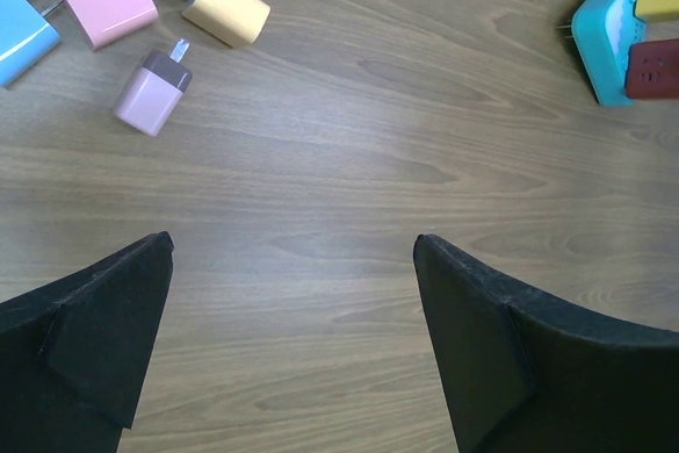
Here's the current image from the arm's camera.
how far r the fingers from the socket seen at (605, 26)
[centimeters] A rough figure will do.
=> Close to 43 cm.
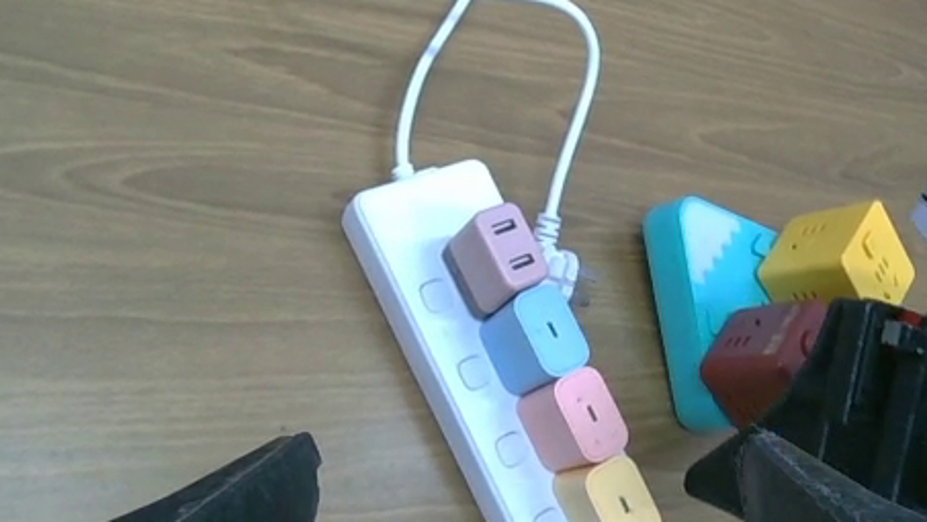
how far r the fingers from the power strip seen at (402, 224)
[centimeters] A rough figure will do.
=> Close to 26 cm.
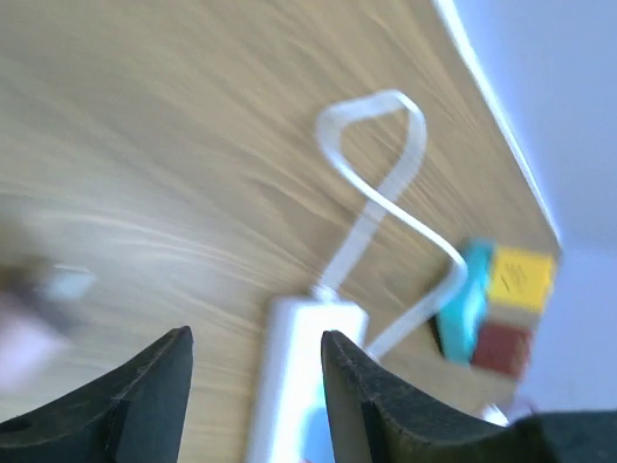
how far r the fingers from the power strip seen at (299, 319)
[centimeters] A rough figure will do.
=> Close to 19 cm.
